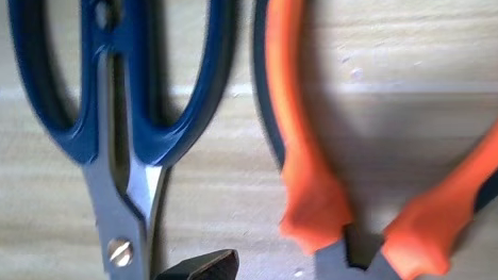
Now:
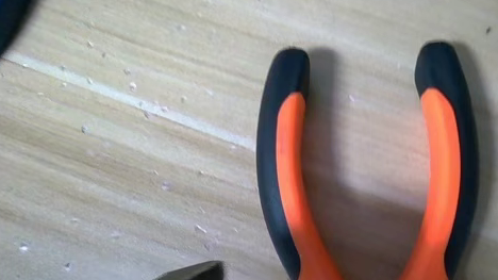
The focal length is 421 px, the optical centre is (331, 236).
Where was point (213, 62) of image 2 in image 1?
[465, 5]
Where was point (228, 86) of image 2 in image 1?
[493, 25]
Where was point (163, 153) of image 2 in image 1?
[441, 124]
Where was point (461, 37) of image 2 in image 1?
out of view
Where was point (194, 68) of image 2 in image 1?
[445, 20]
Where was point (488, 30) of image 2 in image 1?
out of view
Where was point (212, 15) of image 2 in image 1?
out of view
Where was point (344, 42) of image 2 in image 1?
out of view
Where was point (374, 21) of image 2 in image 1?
out of view
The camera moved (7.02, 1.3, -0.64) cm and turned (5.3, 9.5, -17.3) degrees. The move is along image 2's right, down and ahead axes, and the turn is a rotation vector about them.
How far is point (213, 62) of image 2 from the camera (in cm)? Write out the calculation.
Match in image 1: (465, 5)
Lens distortion: small
Corrected for the turn = (465, 5) rotated by (-5.3, -9.5, 17.3) degrees = (439, 98)
Disparity in x = 439 - 213 = 226 px
Pixels from centre = 439 - 331 = 108 px
Depth = (focal length · move right - pixels from centre · move ahead) / disparity = (421 · 7.02 - 108 · (-0.64)) / 226 = (2955.42 - (-69.12)) / 226 = 3024.54 / 226 = 13.4 cm
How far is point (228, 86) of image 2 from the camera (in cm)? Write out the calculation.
Match in image 1: (493, 25)
Lens distortion: small
Corrected for the turn = (493, 25) rotated by (-5.3, -9.5, 17.3) degrees = (458, 123)
Disparity in x = 458 - 228 = 230 px
Pixels from centre = 458 - 331 = 127 px
Depth = (focal length · move right - pixels from centre · move ahead) / disparity = (421 · 7.02 - 127 · (-0.64)) / 230 = (2955.42 - (-81.28)) / 230 = 3036.7 / 230 = 13.2 cm
